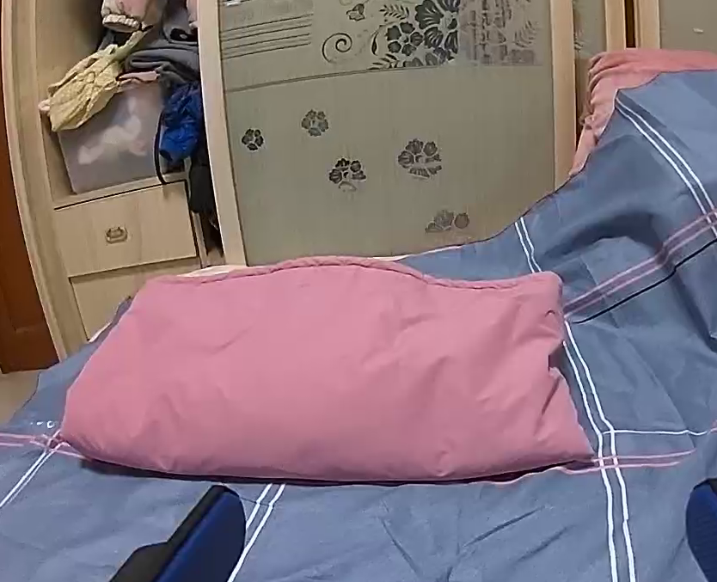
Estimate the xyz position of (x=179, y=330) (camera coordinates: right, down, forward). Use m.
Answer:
(-0.210, 0.042, 0.591)

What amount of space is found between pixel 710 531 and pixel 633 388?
521mm

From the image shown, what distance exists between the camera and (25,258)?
1.91 m

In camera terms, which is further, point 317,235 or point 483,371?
point 317,235

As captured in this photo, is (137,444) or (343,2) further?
(343,2)

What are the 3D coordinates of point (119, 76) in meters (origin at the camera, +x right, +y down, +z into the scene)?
(-0.643, -0.557, 1.203)

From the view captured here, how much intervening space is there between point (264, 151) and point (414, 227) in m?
0.39

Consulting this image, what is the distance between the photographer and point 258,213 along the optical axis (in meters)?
1.24

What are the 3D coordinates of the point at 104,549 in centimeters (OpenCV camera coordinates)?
(-24.5, 22.3, 40.6)

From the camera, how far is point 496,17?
3.433ft

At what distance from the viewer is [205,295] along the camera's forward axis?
654 mm

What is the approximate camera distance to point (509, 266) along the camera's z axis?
0.91m

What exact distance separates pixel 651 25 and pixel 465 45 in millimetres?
453

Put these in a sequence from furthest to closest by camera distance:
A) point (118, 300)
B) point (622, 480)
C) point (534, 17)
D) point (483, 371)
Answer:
point (118, 300) > point (534, 17) > point (483, 371) > point (622, 480)

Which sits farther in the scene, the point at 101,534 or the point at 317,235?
the point at 317,235

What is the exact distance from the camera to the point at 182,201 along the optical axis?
1.30m

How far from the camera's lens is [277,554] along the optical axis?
39.3cm

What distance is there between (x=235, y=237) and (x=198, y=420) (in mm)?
807

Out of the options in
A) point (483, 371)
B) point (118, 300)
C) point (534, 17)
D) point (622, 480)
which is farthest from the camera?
point (118, 300)

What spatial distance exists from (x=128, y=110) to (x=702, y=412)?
1.38 metres

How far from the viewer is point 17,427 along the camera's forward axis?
60.5cm

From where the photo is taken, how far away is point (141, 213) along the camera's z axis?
131.8cm

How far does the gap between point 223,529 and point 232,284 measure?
588 mm
